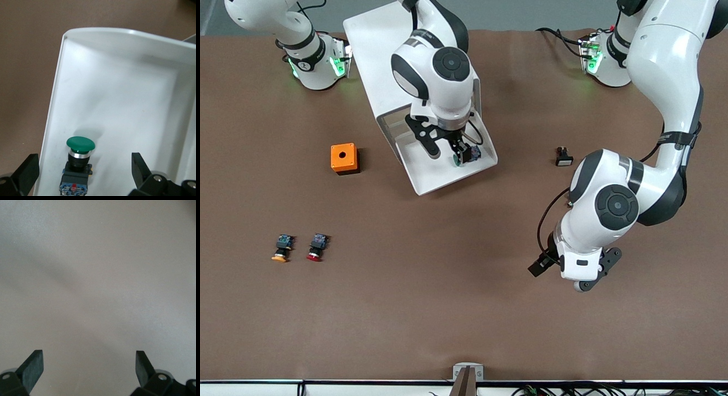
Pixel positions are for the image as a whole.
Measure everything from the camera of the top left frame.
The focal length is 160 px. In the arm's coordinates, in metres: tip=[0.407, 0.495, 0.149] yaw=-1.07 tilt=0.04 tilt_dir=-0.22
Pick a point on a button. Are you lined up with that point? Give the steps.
Button: pixel (79, 163)
Going straight down, the gripper lands at: (86, 142)
Error right in the picture ≈ -0.010 m
Error up in the picture ≈ -0.026 m
Picture right, in the arm's axes = (cos(yaw), sin(yaw)) = (cos(-1.07), sin(-1.07)) = (0.480, -0.877)
Picture up, in the arm's axes = (-sin(yaw), cos(yaw)) = (0.877, 0.480)
Move = error right × picture right + error up × picture up = -0.010 × (0.480, -0.877) + (-0.026) × (0.877, 0.480) = (-0.028, -0.004) m
New position = tip + move = (0.407, 0.495) + (-0.028, -0.004) = (0.379, 0.491) m
Length of the move = √((-0.028)² + (-0.004)²) = 0.028 m
Lined up (within 0.02 m)? 0.028 ≥ 0.02, so no
